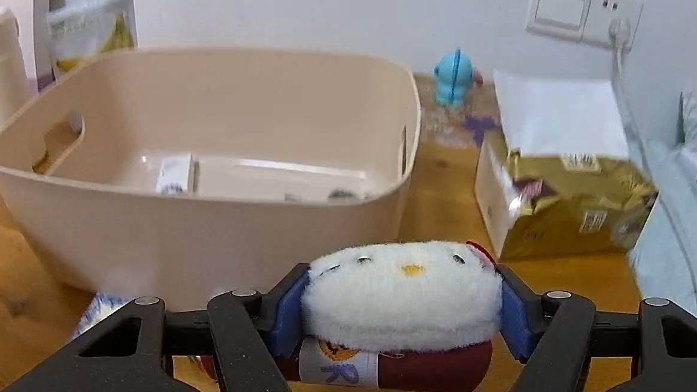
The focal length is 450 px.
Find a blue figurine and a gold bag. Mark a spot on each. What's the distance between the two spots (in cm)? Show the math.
Blue figurine: at (455, 80), depth ≈ 53.0 cm
Gold bag: at (569, 205), depth ≈ 30.7 cm
Offset across the image ≈ 14.6 cm
Depth offset = 53.0 - 30.7 = 22.3 cm
Distance = √(offset across the image² + depth offset²) = √(14.6² + 22.3²) = 26.7 cm
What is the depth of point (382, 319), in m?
0.11
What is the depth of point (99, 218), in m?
0.19
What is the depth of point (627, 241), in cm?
34.1
